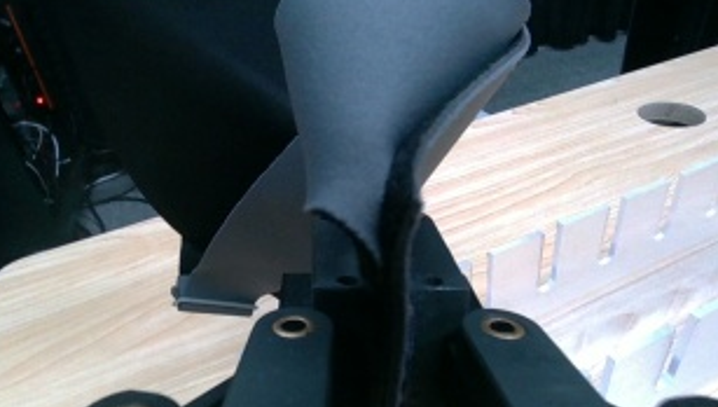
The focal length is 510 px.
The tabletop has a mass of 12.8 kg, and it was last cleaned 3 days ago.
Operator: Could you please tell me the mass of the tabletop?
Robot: The tabletop has a mass of 12.8 kg.
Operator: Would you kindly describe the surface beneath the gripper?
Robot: A light wood-grain tabletop
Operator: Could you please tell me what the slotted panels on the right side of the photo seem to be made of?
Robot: Clear or translucent plastic
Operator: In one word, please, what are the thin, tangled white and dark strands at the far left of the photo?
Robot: Cables
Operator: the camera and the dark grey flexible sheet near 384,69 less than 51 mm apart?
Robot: No
